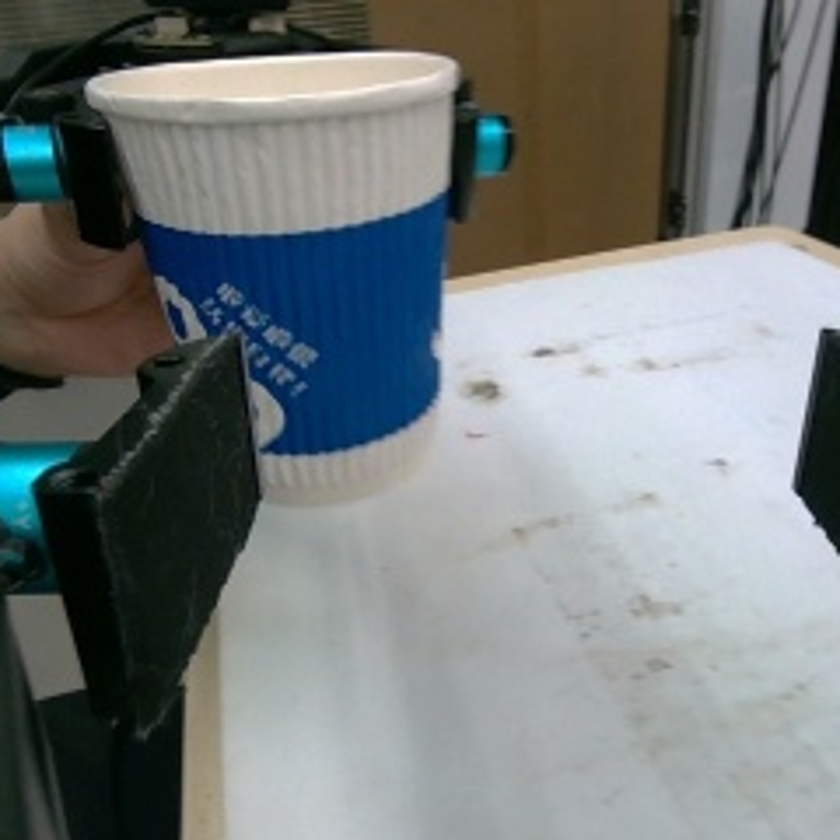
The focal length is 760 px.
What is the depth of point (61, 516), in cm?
6.8
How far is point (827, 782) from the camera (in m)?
0.244
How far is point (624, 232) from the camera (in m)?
2.149
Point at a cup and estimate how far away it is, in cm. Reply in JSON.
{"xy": [285, 148], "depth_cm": 13.1}
